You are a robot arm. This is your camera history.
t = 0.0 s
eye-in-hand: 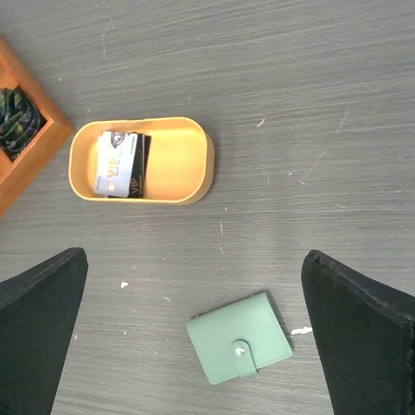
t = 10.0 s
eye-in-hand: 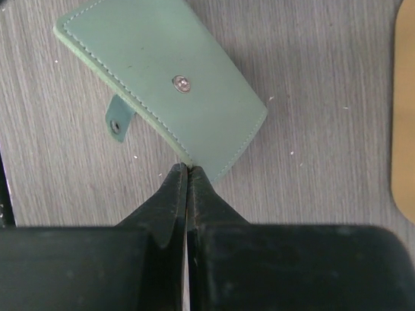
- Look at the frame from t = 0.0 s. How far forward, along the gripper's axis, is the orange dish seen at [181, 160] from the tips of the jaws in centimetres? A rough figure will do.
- about 27 cm
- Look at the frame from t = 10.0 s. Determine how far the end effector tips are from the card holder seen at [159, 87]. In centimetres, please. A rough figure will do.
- about 4 cm
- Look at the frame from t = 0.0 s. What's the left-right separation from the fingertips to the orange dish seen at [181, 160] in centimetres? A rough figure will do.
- left: 2 cm
